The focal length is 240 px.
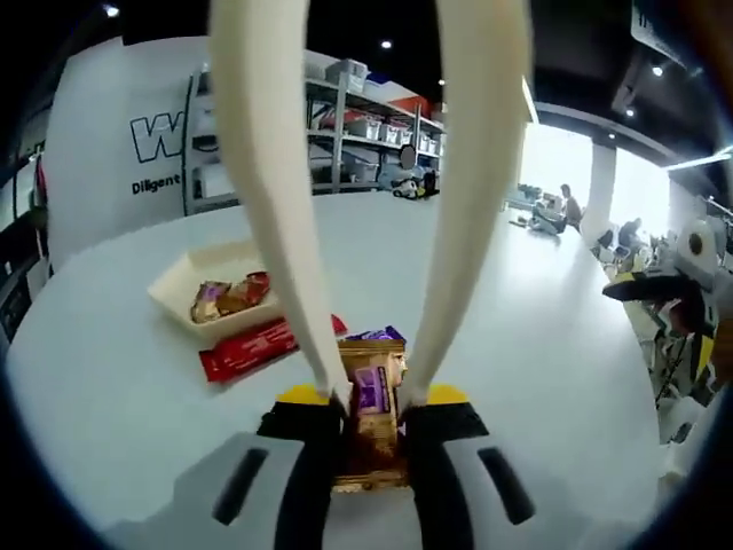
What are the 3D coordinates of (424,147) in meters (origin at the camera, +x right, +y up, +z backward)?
(0.837, 2.030, -3.376)

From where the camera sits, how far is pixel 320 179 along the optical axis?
2566 mm

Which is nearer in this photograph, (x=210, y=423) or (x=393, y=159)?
(x=210, y=423)

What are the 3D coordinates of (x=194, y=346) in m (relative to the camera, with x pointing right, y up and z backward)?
(-0.154, -0.062, -0.163)

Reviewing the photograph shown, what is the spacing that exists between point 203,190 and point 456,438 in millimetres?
2142

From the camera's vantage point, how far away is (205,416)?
0.110 metres

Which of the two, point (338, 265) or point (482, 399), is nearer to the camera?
point (482, 399)

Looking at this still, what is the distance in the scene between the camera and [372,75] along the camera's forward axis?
2.545m

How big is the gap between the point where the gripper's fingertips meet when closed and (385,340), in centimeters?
2.0

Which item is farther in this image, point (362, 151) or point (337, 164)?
point (362, 151)

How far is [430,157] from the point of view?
3.630 m

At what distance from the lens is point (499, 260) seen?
41.3 centimetres

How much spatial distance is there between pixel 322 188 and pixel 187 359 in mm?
2349

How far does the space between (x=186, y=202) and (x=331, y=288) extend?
2.407m

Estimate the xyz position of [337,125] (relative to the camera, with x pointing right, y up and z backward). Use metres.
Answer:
(-0.335, 1.477, -2.035)

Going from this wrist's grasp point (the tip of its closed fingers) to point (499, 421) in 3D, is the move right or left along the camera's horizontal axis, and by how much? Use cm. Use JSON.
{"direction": "right", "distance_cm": 9.0}

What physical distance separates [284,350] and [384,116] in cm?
364.2

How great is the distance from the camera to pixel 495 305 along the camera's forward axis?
265 millimetres

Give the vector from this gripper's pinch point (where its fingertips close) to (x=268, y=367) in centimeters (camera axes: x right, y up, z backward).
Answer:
(-7.4, -1.8, -3.6)

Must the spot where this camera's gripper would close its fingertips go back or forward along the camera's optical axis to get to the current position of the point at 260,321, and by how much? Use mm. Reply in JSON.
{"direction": "forward", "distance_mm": 53}

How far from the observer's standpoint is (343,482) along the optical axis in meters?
0.069

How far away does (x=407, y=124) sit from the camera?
3226mm

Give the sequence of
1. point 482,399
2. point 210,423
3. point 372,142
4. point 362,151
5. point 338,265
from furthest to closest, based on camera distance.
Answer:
point 362,151
point 372,142
point 338,265
point 482,399
point 210,423

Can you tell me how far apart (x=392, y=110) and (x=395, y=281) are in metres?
3.203

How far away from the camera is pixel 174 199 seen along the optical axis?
166.4cm

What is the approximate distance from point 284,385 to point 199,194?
7.093 feet

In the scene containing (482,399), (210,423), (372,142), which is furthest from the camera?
(372,142)
